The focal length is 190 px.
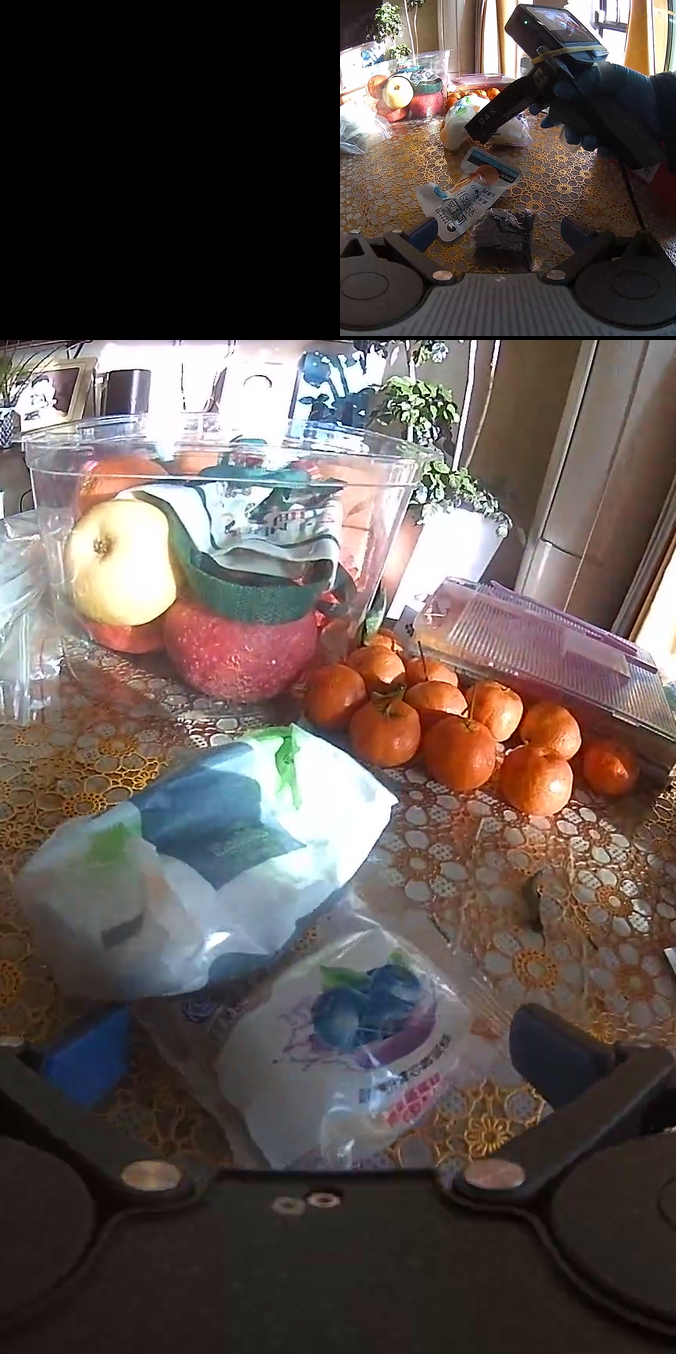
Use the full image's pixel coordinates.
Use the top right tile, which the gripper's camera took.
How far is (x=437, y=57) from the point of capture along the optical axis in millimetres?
379

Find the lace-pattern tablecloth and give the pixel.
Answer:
[359, 186]

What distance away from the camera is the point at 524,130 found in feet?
0.91

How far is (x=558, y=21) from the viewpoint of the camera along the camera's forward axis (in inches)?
4.98

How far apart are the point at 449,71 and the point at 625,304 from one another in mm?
1729

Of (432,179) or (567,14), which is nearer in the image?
(567,14)

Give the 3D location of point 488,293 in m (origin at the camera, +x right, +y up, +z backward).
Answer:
(-0.006, -0.038, -0.050)

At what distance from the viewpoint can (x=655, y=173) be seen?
0.707ft

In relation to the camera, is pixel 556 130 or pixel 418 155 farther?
pixel 556 130

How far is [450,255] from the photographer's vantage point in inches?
6.03

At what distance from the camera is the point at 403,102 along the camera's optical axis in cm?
33.9

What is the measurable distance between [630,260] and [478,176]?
0.588 ft

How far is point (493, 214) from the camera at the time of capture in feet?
0.53

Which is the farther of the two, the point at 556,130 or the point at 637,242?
the point at 556,130

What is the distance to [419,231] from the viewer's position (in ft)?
0.33

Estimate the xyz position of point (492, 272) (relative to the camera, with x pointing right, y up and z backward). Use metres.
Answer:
(-0.012, -0.086, -0.143)

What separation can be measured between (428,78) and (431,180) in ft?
0.96

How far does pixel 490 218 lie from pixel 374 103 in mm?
370
